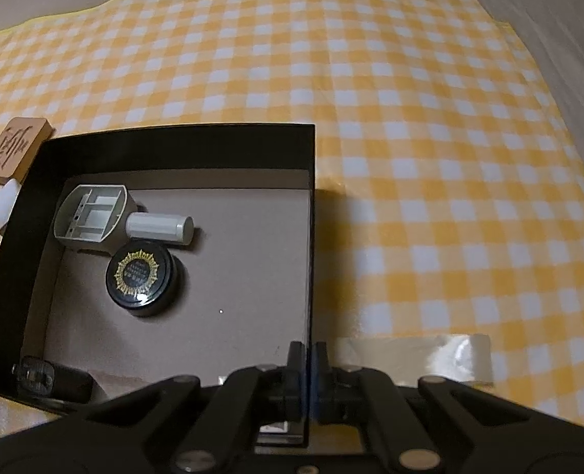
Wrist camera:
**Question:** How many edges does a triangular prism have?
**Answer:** Nine edges

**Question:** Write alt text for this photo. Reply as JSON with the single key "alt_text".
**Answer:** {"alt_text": "A robot gripper above a black-sided open box holding a few small items, on a yellow and white checked cloth."}

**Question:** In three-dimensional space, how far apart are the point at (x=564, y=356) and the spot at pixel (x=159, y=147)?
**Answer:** ~32.1 cm

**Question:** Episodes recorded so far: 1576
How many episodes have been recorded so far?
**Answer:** 1576 episodes

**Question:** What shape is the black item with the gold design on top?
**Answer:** Round, like a disc

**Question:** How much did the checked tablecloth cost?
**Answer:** The photo doesn't show what the tablecloth cost, so I can't tell.

